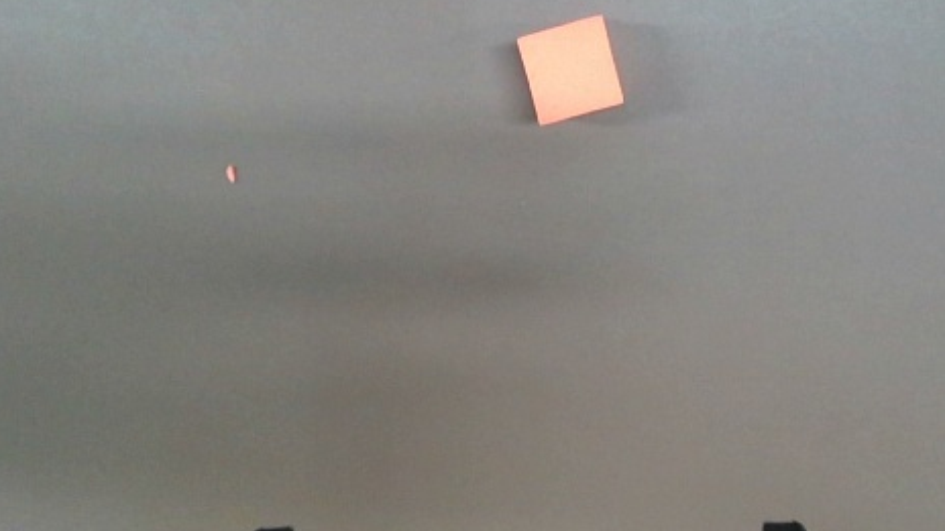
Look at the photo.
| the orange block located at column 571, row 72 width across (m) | 0.060 |
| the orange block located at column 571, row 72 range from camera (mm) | 533 |
